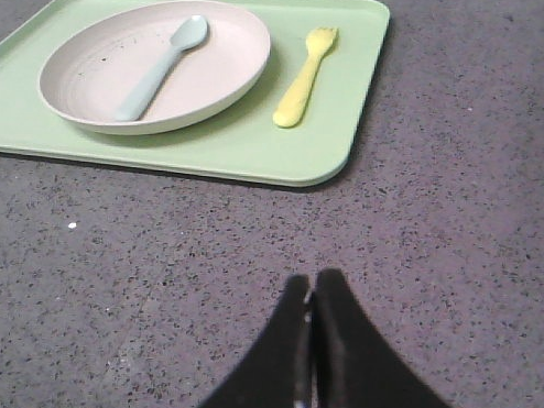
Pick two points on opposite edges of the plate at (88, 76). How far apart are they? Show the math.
Real span ≈ 19.3 cm
Edges: (39, 94), (270, 43)
Span in pixels = √((270 - 39)² + (94 - 43)²) = 237 px
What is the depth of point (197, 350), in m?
0.294
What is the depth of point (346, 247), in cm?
33.7
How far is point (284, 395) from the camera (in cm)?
7.0
